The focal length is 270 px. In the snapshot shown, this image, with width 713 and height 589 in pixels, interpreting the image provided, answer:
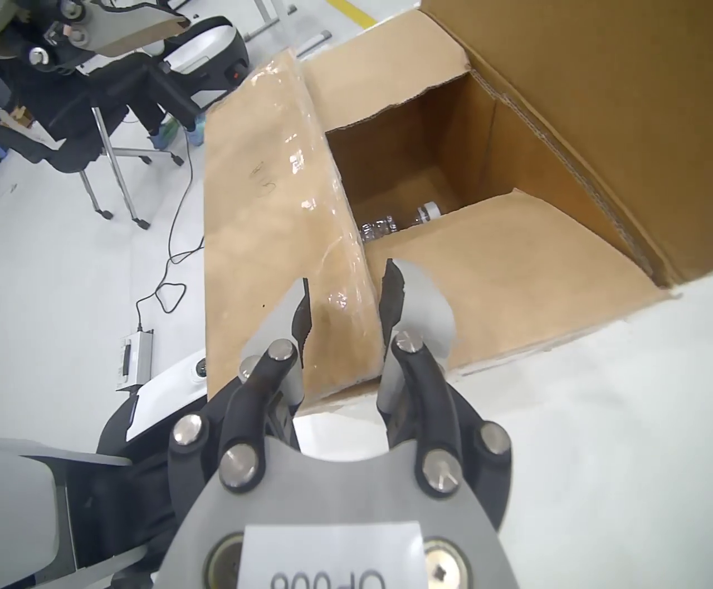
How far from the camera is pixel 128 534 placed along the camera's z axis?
0.52 metres

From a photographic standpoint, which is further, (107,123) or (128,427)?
(107,123)

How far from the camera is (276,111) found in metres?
0.22

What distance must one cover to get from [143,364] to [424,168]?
1.35 meters

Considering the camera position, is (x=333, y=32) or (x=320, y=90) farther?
(x=333, y=32)

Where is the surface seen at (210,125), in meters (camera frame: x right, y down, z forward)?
(-0.136, -0.160, 0.259)

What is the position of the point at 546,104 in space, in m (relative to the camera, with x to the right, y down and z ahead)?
(0.120, -0.110, 0.149)

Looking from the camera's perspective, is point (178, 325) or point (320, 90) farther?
point (178, 325)

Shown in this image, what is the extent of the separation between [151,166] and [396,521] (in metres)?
2.34

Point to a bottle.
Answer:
(390,225)

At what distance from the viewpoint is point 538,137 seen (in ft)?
0.53

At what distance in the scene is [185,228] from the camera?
141.1 centimetres

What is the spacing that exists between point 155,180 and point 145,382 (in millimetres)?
1282

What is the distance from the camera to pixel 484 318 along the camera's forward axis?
0.452 ft

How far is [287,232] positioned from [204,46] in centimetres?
211.7

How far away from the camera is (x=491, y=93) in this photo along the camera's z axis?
0.19 metres

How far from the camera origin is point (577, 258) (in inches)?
5.41

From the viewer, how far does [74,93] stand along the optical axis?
111.8cm
